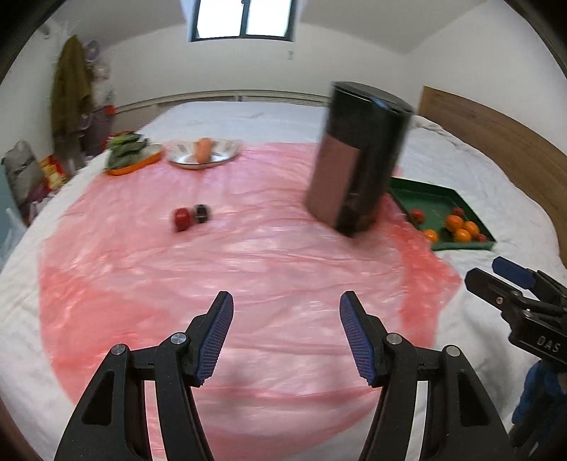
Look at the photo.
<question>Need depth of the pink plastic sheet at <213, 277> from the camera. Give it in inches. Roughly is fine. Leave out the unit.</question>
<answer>9</answer>
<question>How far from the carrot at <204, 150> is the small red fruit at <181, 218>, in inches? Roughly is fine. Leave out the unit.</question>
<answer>10</answer>
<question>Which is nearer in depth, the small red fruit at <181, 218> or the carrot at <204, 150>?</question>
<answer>small red fruit</answer>
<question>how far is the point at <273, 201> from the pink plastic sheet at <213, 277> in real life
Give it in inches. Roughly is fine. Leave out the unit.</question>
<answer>7</answer>
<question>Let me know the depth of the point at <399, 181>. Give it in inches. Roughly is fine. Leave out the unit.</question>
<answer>18</answer>
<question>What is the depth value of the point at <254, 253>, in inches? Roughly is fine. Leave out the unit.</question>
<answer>10</answer>
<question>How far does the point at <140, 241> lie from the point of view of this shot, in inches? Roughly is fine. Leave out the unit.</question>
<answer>10</answer>
